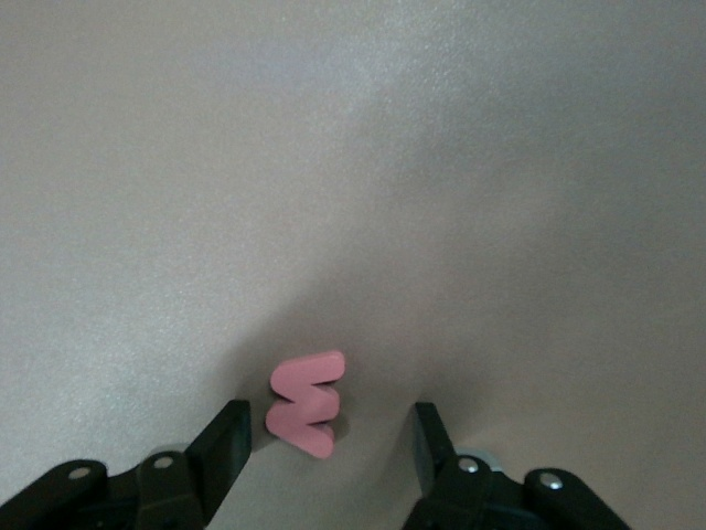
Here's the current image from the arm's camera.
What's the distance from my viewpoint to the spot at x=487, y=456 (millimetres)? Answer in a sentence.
By my estimate, the spot at x=487, y=456 is 152mm from the camera.

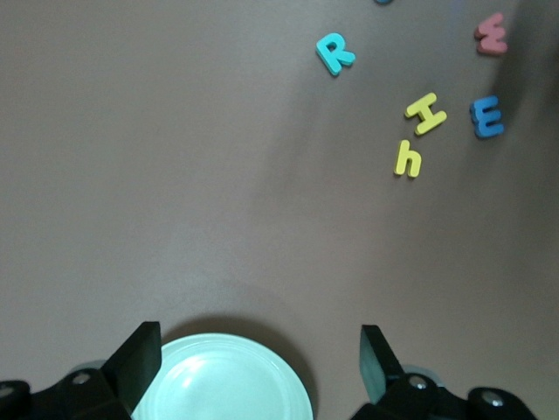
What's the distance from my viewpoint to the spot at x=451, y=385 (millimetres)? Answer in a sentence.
By my estimate, the spot at x=451, y=385 is 363mm from the camera.

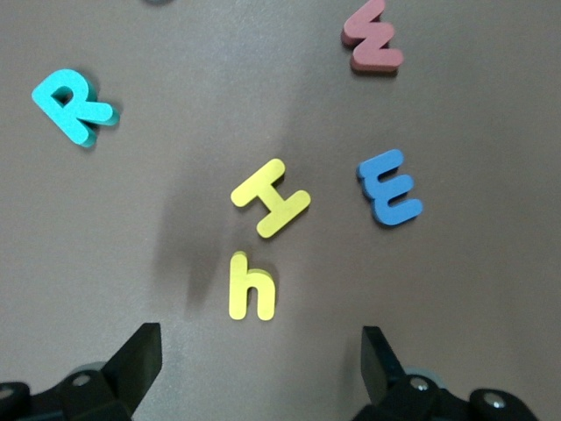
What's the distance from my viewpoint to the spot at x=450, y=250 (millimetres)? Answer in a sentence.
By my estimate, the spot at x=450, y=250 is 185mm from the camera.

